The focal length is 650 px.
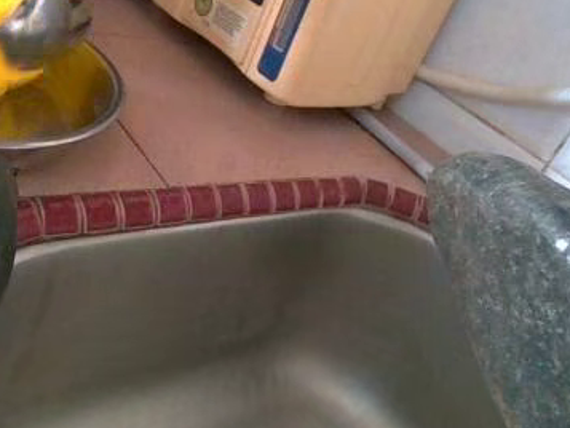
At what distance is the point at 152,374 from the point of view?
0.382m

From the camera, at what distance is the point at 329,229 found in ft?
1.309

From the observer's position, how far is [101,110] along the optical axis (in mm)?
305

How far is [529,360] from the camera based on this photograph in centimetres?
7.8

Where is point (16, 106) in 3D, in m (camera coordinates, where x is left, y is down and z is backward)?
(0.134, -0.054, -0.306)

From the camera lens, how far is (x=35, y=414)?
33.8 centimetres

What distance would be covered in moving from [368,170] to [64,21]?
0.222 m

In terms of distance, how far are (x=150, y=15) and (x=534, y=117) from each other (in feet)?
0.958

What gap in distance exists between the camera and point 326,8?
37.3 centimetres

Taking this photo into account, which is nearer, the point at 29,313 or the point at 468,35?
the point at 29,313

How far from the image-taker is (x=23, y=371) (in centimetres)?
31.1

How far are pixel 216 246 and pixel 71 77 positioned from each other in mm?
120

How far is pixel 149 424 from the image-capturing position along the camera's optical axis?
1.253ft

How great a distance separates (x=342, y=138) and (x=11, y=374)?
0.259 meters

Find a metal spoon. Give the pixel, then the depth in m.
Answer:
(39, 23), 0.264 m

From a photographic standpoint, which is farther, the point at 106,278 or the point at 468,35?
the point at 468,35

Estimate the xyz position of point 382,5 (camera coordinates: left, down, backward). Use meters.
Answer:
(-0.060, -0.129, -0.398)

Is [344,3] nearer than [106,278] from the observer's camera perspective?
No
